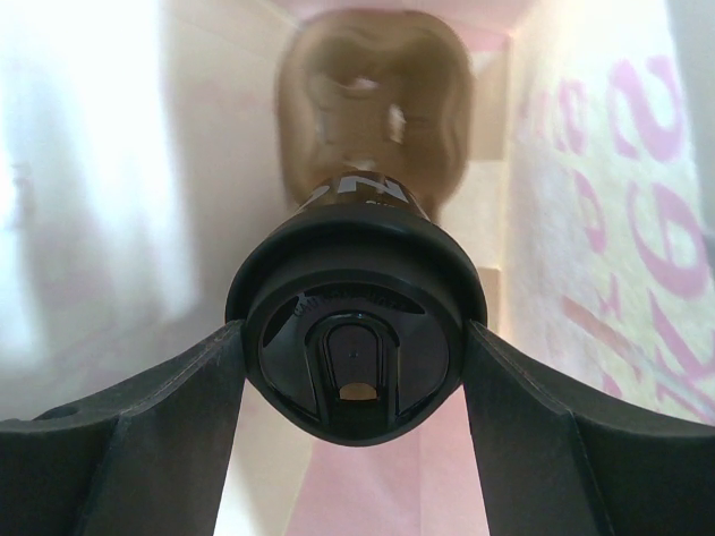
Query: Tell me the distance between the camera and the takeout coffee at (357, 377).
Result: The camera is 14.6 cm from the takeout coffee at (357, 377).
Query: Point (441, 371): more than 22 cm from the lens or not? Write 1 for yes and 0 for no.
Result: 0
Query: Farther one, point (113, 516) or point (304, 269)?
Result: That would be point (304, 269).
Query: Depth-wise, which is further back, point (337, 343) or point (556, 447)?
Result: Probably point (337, 343).
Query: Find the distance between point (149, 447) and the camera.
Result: Approximately 7.7 cm.
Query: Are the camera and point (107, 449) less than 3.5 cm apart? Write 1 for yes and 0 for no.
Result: 0
